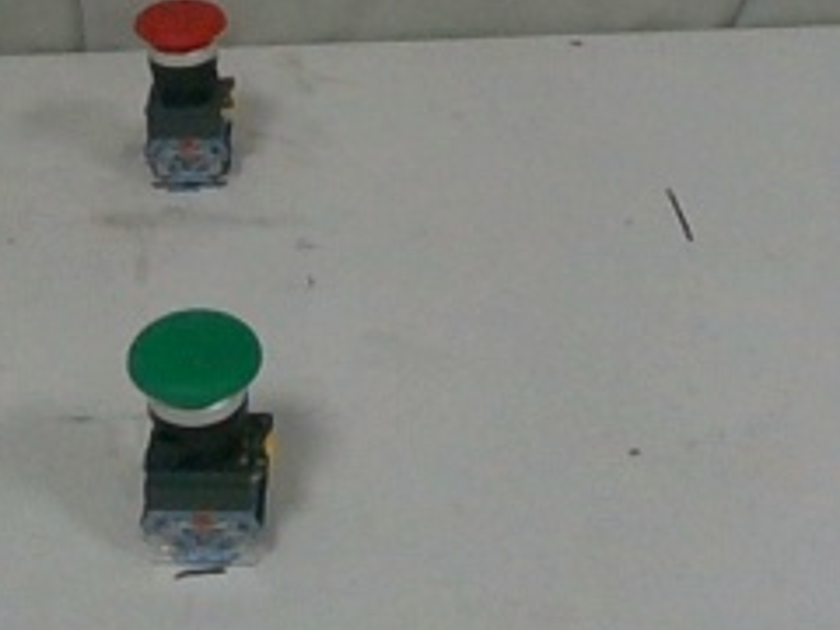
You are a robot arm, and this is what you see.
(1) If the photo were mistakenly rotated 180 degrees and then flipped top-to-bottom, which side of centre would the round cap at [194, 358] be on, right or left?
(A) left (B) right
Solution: B
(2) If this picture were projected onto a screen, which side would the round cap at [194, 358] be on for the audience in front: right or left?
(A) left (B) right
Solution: A
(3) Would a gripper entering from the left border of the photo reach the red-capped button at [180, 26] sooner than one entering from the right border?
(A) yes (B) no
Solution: A
